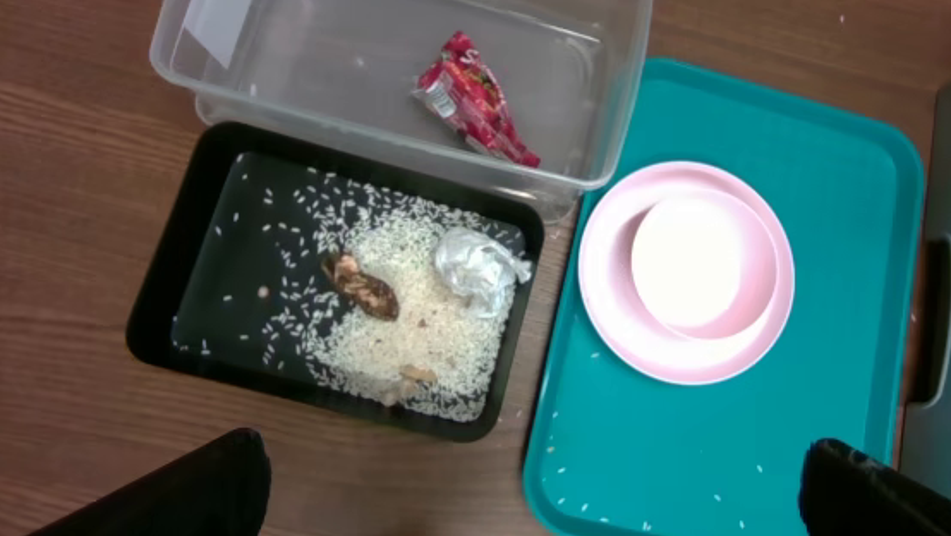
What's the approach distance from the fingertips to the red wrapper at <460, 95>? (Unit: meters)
0.399 m.
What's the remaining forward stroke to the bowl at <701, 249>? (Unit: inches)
14.2 in.
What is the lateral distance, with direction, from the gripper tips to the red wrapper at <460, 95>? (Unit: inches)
Left 2.5 in.
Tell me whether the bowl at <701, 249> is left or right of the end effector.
Right.
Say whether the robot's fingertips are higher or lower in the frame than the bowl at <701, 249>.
Lower.
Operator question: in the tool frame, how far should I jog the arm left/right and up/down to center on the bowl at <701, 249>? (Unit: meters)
Right 0.139 m, down 0.127 m.
